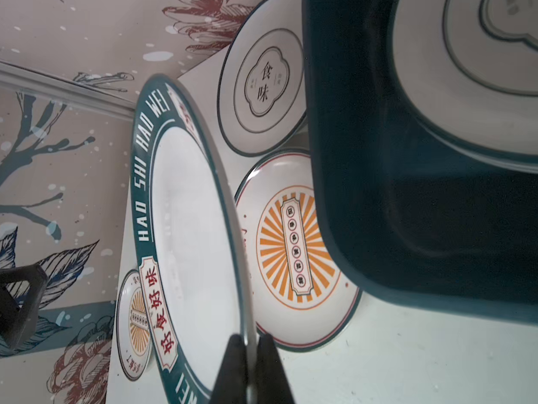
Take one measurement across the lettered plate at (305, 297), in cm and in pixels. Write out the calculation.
Actual size ≈ 17.8 cm
Opposite edges: (254, 166), (322, 344)
Size in the image = sqrt((322 - 254)^2 + (344 - 166)^2) = 191 px
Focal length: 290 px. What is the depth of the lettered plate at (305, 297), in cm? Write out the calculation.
Distance = focal length * actual size / size in the image = 290 * 17.8 / 191 = 27.0 cm
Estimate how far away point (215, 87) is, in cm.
45.0
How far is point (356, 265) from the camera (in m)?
0.171
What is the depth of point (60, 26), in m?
0.465
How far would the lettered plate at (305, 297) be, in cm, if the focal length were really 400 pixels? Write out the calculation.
Distance = focal length * actual size / size in the image = 400 * 17.8 / 191 = 37.3 cm
